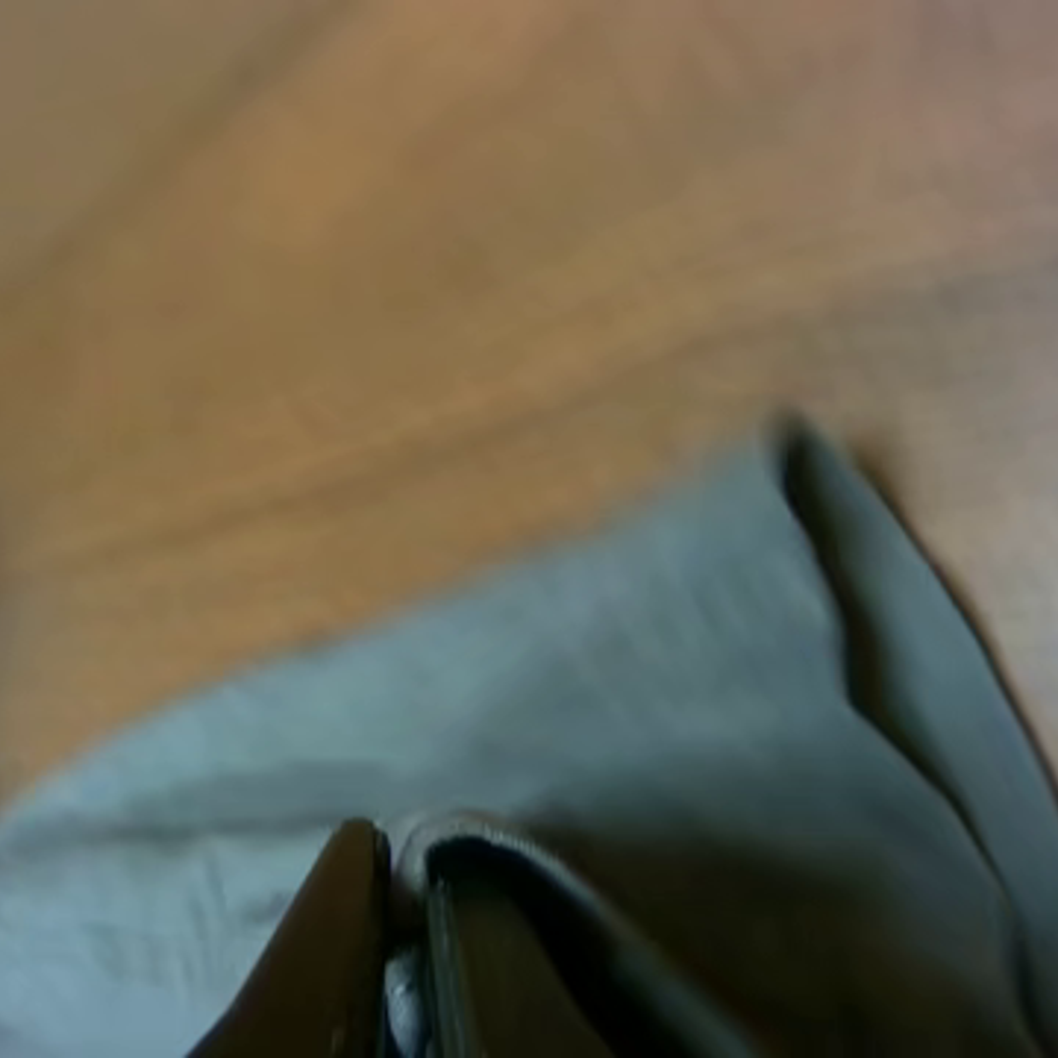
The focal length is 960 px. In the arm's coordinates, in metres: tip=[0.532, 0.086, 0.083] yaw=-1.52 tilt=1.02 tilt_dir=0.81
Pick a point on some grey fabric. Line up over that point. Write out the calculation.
Grey fabric: at (700, 692)
Where the gripper would land: (814, 834)
Gap right in the image ≈ -0.020 m
Gap up in the image ≈ 0.024 m
Image right, in the arm's axes = (cos(yaw), sin(yaw)) = (cos(-1.52), sin(-1.52)) = (0.051, -0.999)
Image up, in the arm's axes = (-sin(yaw), cos(yaw)) = (0.999, 0.051)
Move = gap right × image right + gap up × image up = -0.020 × (0.051, -0.999) + 0.024 × (0.999, 0.051) = (0.023, 0.021) m
Target = tip + move = (0.532, 0.086) + (0.023, 0.021) = (0.555, 0.107) m
Length of the move = √(0.023² + 0.021²) = 0.031 m
Lined up already (within 0.02 m)? 0.031 ≥ 0.02, so no
